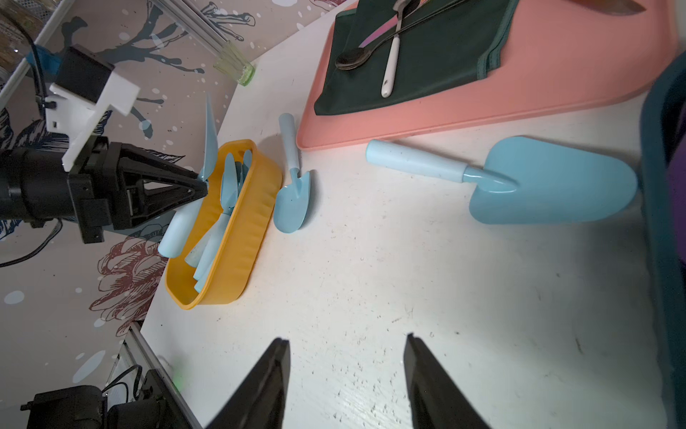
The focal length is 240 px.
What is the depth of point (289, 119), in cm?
43.1
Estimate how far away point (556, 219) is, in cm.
16.9
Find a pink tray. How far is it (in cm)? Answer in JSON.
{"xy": [582, 58], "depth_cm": 19.4}
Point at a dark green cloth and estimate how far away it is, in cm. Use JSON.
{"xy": [451, 48], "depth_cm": 26.9}
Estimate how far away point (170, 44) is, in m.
0.629
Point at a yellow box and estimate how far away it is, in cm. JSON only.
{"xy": [241, 242], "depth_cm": 34.2}
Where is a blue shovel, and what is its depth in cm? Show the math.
Position in the image: (541, 182)
Opposite edges: (501, 140), (502, 224)
Span in pixels = √((502 - 501)² + (224 - 140)²) = 84 px
Actual span ≈ 6.8 cm
Depth = focal length × actual span / span in pixels = 240 × 6.8 / 84 = 19.4 cm
